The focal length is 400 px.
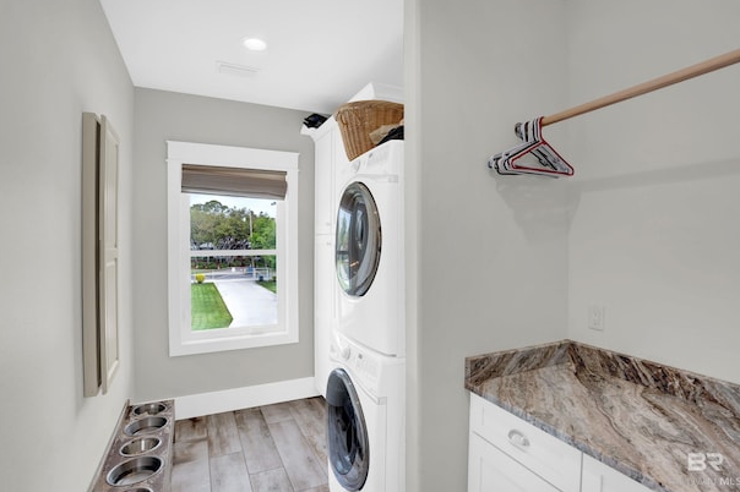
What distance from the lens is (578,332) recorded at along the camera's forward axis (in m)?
1.84

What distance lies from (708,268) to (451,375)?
1002 millimetres

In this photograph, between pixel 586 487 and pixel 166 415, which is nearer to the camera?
pixel 586 487

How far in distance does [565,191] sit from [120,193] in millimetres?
2546

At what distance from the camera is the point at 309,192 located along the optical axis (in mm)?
3597

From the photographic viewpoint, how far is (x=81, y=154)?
163 cm

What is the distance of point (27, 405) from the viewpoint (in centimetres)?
110

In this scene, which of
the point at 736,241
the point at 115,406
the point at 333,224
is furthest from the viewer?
the point at 333,224

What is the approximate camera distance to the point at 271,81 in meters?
2.93

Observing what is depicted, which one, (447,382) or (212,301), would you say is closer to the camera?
(447,382)

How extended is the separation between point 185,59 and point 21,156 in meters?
1.80

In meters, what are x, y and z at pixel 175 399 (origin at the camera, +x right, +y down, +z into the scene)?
(-1.54, 1.22, 3.17)

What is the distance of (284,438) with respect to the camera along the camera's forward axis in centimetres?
286

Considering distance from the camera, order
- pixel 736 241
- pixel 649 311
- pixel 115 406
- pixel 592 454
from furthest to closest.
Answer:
pixel 115 406, pixel 649 311, pixel 736 241, pixel 592 454

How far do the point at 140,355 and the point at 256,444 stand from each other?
1168mm

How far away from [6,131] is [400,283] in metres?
1.29

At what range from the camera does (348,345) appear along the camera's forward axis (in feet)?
6.32

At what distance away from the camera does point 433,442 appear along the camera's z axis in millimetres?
1578

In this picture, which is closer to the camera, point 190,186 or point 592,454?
point 592,454

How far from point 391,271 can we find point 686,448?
1.07 m

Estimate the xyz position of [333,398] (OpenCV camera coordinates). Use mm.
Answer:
(-186, 787, 2045)

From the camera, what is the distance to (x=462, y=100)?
162 centimetres

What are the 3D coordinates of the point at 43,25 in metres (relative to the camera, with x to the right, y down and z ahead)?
(-1.01, -0.69, 1.25)
